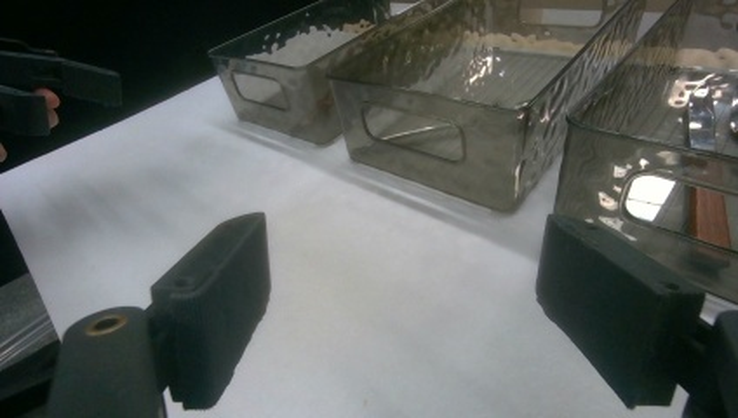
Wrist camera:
Question: Which is further into the scene, the point at (x=300, y=368) or the point at (x=279, y=291)?
Answer: the point at (x=279, y=291)

Question: Tell me if the point at (x=514, y=56) is beyond 900 millimetres from the camera.
Answer: no

Question: Between the point at (x=498, y=357) and the point at (x=39, y=124), how much farther out is the latter? A rough figure will do. Don't use digits.
Answer: thirty-eight millimetres

